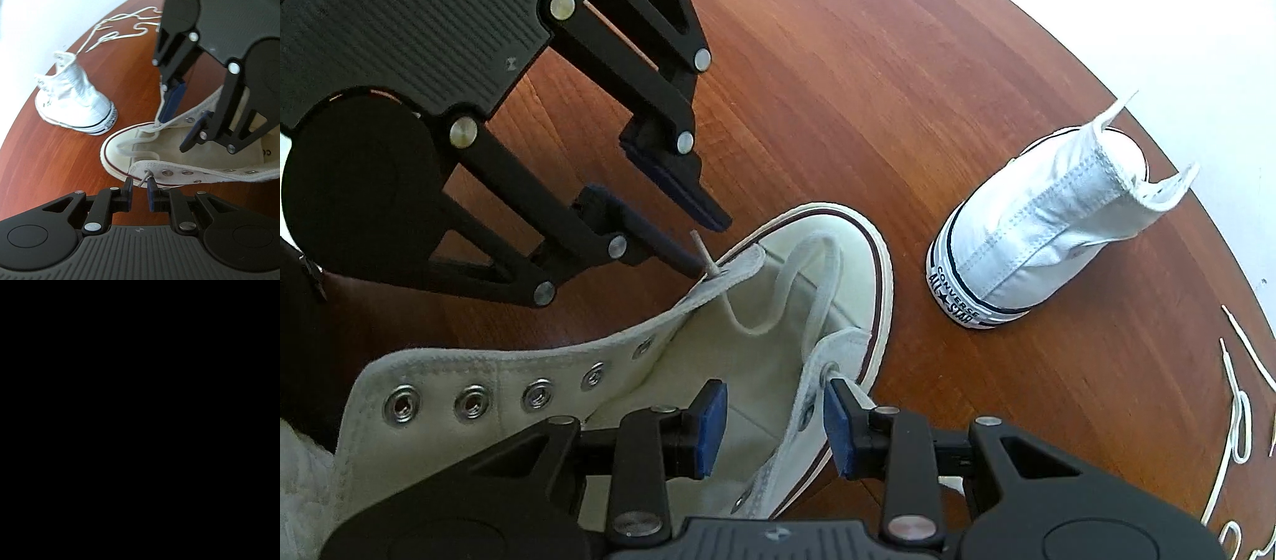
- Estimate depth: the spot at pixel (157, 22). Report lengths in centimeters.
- ~39.6 cm
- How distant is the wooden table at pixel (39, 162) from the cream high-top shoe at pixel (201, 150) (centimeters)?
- ~29.8 cm
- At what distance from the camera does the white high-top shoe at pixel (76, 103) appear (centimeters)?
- ~20.7 cm
